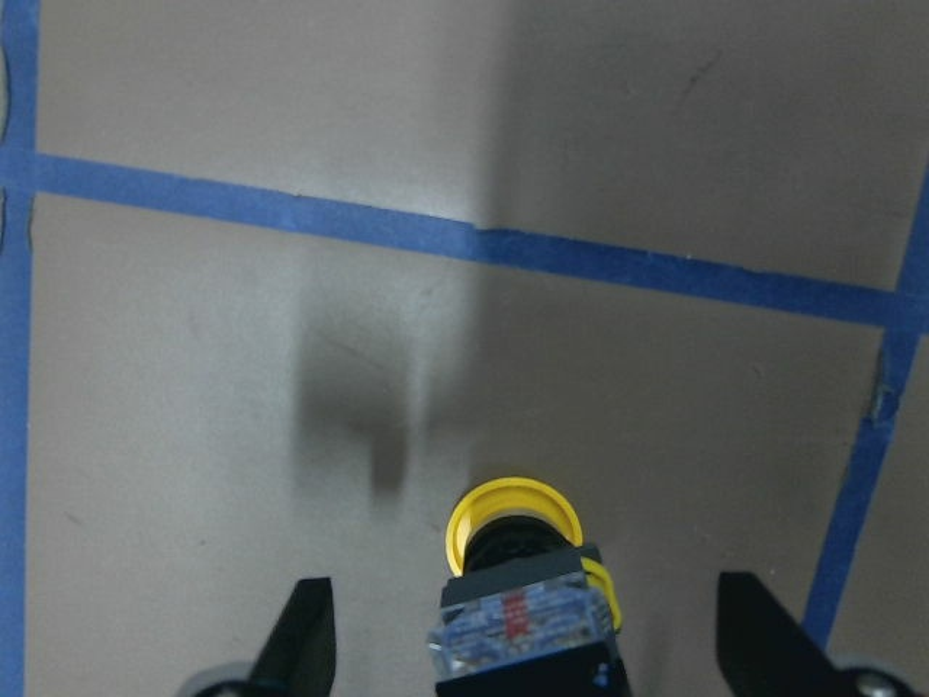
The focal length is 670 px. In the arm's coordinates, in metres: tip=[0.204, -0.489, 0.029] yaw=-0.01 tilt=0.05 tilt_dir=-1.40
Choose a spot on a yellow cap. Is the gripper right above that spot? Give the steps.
Yellow cap: pixel (495, 500)
Where the gripper would land: (520, 592)
Error right in the image ≈ -0.005 m
Error up in the image ≈ 0.010 m
Image right, in the arm's axes = (cos(yaw), sin(yaw)) = (cos(-0.01), sin(-0.01)) = (1.000, -0.010)
Image up, in the arm's axes = (-sin(yaw), cos(yaw)) = (0.010, 1.000)
Move = error right * image right + error up * image up = -0.005 * (1.000, -0.010) + 0.010 * (0.010, 1.000) = (-0.005, 0.010) m
Goal = tip + move = (0.204, -0.489) + (-0.005, 0.010) = (0.199, -0.479) m
Length of the move = sqrt((-0.005)^2 + 0.010^2) = 0.011 m
Lined up (within 0.02 m)? 0.011 < 0.02, so yes
